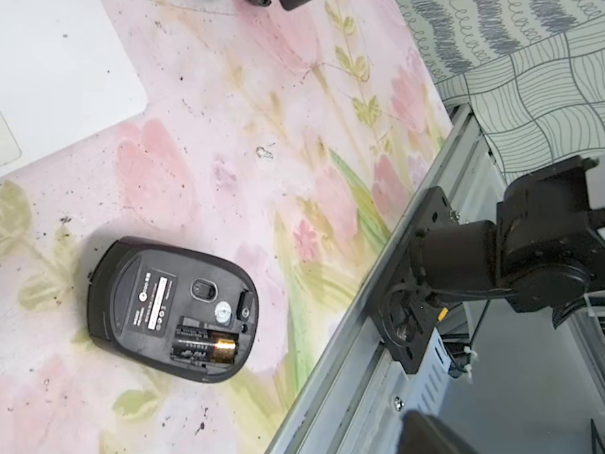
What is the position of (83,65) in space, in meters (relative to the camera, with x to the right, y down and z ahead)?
(-0.116, -0.081, 0.219)

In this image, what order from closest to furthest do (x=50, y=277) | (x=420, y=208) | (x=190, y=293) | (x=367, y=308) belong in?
(x=50, y=277)
(x=190, y=293)
(x=367, y=308)
(x=420, y=208)

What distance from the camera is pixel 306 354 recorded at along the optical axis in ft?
1.112

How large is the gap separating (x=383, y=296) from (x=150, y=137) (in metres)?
0.237

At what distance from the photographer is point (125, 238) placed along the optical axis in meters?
0.222

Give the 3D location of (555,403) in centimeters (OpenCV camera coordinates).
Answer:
(29.2, 19.7, 68.2)

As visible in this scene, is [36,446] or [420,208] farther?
[420,208]

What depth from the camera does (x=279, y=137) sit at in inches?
14.14

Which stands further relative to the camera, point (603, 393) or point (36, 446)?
point (603, 393)

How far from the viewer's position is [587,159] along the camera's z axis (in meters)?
0.382

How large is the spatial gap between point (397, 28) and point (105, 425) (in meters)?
0.523

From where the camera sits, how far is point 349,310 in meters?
0.390

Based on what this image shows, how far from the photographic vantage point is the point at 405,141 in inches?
20.91

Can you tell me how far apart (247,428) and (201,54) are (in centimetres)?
22.9

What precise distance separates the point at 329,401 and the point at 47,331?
0.213 meters

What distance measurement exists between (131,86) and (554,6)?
55.8 cm

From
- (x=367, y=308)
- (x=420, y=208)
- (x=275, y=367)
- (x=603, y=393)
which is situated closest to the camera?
(x=275, y=367)

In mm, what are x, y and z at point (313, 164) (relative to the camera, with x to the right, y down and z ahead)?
(5, -49, 389)

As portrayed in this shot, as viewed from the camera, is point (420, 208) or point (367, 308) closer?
point (367, 308)

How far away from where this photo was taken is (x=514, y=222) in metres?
0.398

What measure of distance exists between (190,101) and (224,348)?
14.9 centimetres

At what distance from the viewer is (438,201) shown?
1.749 ft

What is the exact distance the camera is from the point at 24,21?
19.6cm
